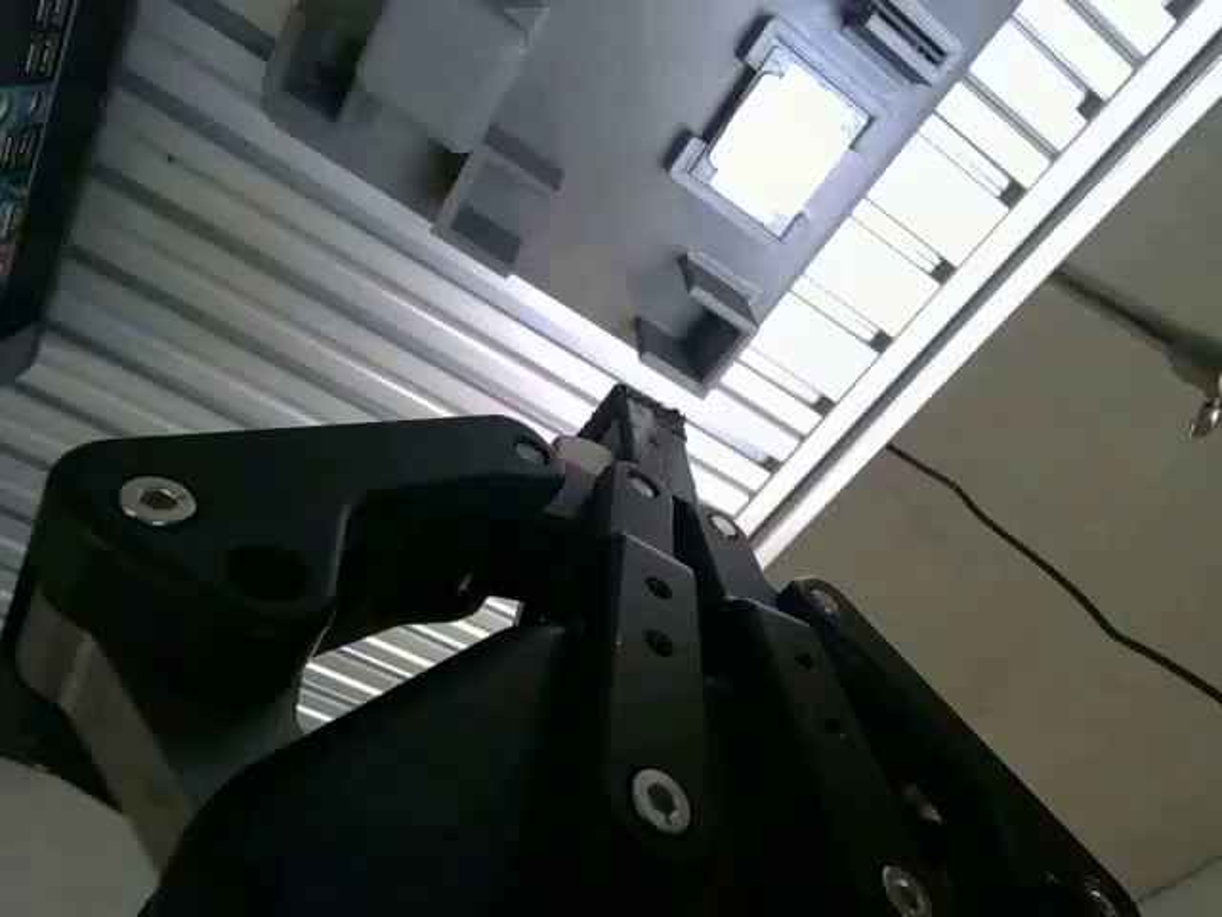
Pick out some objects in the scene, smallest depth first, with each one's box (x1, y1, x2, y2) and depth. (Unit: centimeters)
1. black electronic device: [0, 388, 1138, 917], 7.0 cm
2. light gray plastic part: [357, 0, 546, 153], 15.8 cm
3. light gray plastic part: [263, 0, 382, 130], 25.9 cm
4. light gray plastic part: [668, 17, 888, 246], 27.1 cm
5. light gray plastic part: [433, 126, 563, 275], 30.4 cm
6. light gray plastic part: [636, 254, 758, 395], 32.1 cm
7. thin black cable: [1050, 267, 1176, 348], 52.3 cm

